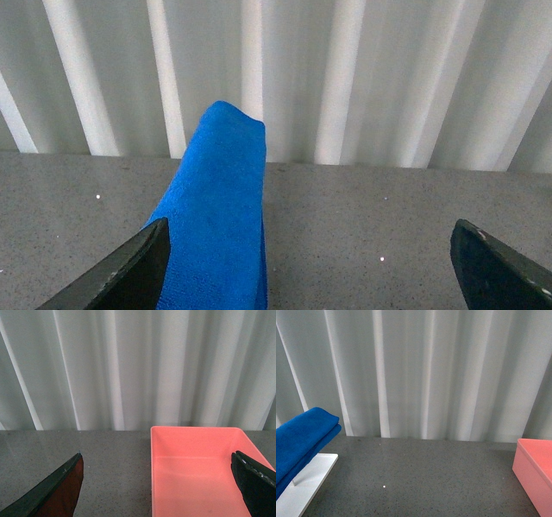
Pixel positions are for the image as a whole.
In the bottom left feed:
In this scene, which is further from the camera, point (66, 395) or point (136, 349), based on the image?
point (66, 395)

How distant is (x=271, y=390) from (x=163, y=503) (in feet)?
1.586

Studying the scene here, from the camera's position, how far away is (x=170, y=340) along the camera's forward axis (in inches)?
20.16

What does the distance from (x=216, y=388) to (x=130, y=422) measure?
12.58 inches

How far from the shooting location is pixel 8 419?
68.1 cm

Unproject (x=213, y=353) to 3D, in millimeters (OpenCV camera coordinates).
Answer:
(224, -178, 526)

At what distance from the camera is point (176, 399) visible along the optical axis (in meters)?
0.605

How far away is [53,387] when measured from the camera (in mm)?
637

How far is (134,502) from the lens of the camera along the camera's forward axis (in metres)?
0.408

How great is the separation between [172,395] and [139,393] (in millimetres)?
113

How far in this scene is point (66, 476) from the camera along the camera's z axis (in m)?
0.079

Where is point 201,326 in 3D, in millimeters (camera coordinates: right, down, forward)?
(182, -248, 509)

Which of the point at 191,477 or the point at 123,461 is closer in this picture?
the point at 191,477

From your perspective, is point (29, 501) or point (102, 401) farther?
point (102, 401)

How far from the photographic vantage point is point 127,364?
1.843 ft

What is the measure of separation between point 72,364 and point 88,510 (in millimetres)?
413

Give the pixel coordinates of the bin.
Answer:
[192,429]

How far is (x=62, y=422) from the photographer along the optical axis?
2.345 ft
